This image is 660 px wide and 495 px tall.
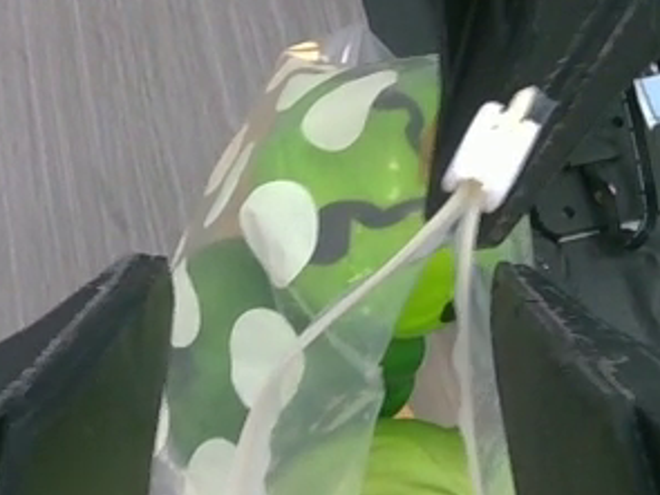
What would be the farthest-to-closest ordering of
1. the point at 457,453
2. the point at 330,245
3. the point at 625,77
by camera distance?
1. the point at 457,453
2. the point at 330,245
3. the point at 625,77

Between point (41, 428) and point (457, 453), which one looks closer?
point (41, 428)

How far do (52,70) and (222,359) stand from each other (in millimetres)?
288

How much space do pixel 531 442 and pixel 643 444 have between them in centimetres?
4.2

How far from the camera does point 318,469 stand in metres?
0.22

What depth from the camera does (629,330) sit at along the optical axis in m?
0.42

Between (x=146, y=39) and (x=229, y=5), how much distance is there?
0.05 metres

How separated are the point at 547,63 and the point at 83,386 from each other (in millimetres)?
91

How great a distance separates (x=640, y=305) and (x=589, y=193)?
0.06 metres

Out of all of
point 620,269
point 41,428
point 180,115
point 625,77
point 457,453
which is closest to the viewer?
point 41,428

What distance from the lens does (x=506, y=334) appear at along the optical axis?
13.7 cm

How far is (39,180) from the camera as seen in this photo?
1.471 feet

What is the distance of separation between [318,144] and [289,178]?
0.01m

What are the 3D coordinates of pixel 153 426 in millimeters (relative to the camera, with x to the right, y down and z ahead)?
(-27, 27, 137)

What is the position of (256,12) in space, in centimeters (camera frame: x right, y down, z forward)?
(-4.0, -12.9, 47.3)

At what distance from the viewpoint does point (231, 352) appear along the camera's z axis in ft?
0.77

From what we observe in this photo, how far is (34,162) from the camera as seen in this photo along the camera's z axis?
0.45 meters

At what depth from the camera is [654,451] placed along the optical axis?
0.08m

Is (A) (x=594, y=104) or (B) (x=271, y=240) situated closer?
(A) (x=594, y=104)

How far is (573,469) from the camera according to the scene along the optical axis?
0.10 meters

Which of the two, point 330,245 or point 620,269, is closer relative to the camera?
point 330,245

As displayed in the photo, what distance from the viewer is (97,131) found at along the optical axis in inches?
17.93

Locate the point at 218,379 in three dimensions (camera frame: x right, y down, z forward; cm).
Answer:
(-2.9, 3.4, 23.5)
